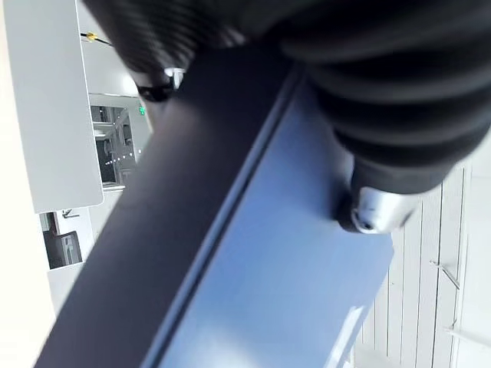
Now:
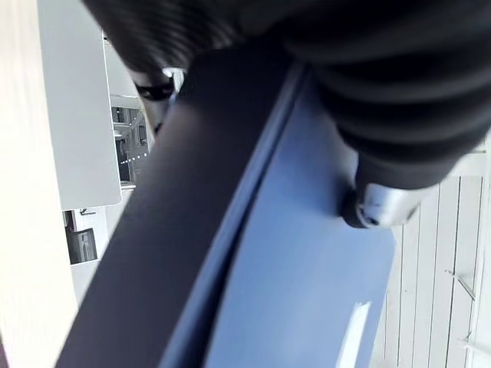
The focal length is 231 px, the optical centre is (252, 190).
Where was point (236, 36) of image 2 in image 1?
on the gripper
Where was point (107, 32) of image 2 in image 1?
on the gripper
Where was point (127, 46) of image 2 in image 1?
on the gripper
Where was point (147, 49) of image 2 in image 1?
on the gripper
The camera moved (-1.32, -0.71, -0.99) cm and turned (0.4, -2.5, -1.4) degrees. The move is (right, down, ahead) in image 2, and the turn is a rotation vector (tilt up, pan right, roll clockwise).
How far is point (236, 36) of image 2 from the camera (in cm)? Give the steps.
In image 1: it moves with the camera, so can't triangulate
Depth ≈ 5.3 cm
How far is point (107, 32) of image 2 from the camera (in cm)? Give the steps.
In image 1: it moves with the camera, so can't triangulate
Depth ≈ 6.2 cm
